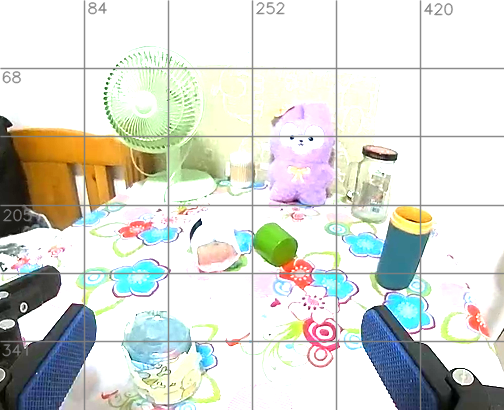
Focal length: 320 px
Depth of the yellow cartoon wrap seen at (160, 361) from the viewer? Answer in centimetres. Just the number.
22
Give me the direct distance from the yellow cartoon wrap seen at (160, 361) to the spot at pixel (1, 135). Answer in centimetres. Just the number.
102
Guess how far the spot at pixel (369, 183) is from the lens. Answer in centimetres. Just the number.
59
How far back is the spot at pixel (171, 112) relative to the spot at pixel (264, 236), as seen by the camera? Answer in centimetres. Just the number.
11
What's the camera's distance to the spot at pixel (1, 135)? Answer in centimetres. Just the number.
80
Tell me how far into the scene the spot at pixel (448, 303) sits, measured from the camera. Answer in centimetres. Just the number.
38
